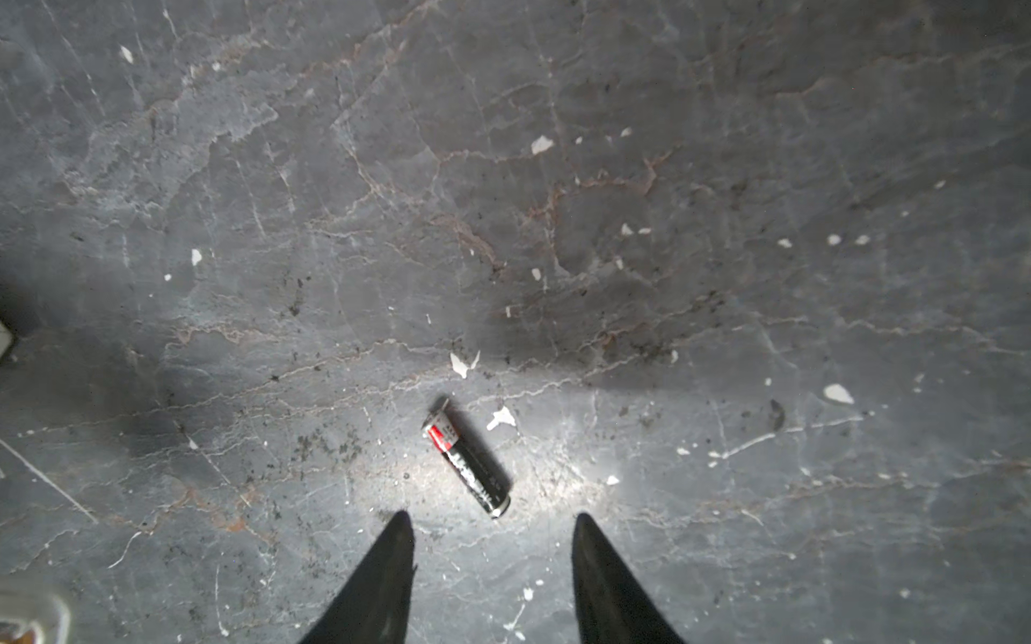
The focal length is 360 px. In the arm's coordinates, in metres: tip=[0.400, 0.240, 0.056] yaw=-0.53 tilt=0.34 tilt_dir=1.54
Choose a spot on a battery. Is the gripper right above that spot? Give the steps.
Battery: pixel (474, 473)
Going straight down, the gripper lands at: (509, 442)
Error right in the picture ~ -0.013 m
Error up in the picture ~ -0.011 m
Picture right, in the arm's axes = (cos(yaw), sin(yaw)) = (cos(-0.53), sin(-0.53)) = (0.863, -0.506)
Picture up, in the arm's axes = (-sin(yaw), cos(yaw)) = (0.506, 0.863)
Move = error right * picture right + error up * picture up = -0.013 * (0.863, -0.506) + (-0.011) * (0.506, 0.863) = (-0.017, -0.003) m
Target = tip + move = (0.400, 0.240) + (-0.017, -0.003) = (0.383, 0.237) m
Distance to move = sqrt((-0.017)**2 + (-0.003)**2) = 0.017 m
Lined up (within 0.02 m)? 0.017 < 0.02, so yes
